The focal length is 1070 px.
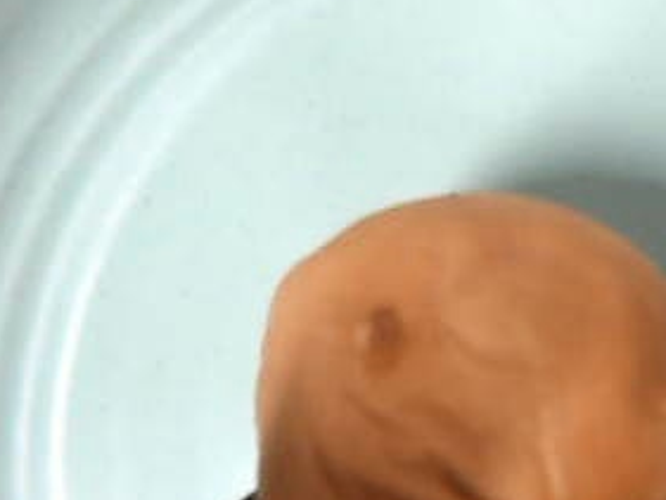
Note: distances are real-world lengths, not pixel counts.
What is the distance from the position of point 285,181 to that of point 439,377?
0.071 meters

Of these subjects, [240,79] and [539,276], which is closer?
[539,276]

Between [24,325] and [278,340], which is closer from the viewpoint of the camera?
[278,340]

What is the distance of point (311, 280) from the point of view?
0.100 metres

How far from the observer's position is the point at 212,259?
0.155 meters

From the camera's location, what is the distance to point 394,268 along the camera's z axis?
9.4 centimetres

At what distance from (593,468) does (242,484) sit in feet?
0.258

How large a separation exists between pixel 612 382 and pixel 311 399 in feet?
0.084

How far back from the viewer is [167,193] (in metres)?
0.157

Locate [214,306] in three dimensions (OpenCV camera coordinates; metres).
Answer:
(-0.016, 0.008, 0.155)

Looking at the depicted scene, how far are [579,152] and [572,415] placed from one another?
64 millimetres

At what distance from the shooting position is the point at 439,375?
3.41 inches

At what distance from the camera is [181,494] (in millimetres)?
155

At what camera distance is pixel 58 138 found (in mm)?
158

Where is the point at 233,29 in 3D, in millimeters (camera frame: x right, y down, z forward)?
(-14, -31, 154)

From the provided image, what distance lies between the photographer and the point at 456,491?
0.273ft

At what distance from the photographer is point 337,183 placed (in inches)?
5.91

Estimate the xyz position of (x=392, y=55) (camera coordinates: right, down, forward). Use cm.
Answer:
(0.8, -2.7, 14.9)

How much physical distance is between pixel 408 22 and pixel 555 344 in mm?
73

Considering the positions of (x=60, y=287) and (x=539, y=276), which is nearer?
(x=539, y=276)

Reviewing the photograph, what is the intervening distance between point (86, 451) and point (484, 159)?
0.229 feet
